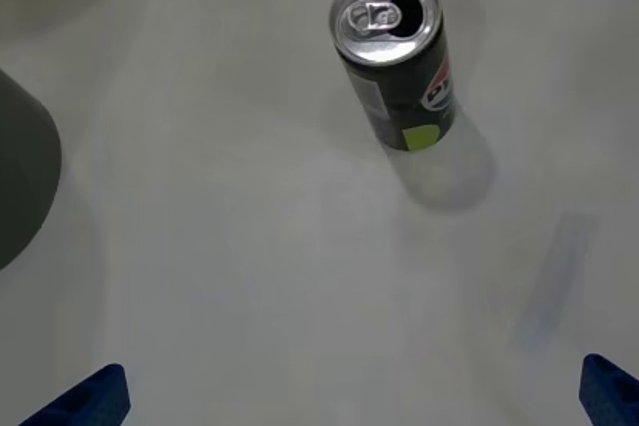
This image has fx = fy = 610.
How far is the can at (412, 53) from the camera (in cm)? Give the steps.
Actual span ~ 4.8 cm
Edge pixels: (348, 75), (447, 42)
Apparent span = sqrt((447 - 348)**2 + (75 - 42)**2) = 104 px
Depth = focal length * actual span / apparent span = 610 * 4.8 / 104 = 28.2 cm
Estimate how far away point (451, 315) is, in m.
0.33
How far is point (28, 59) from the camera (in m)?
0.45
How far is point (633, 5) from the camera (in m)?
0.36
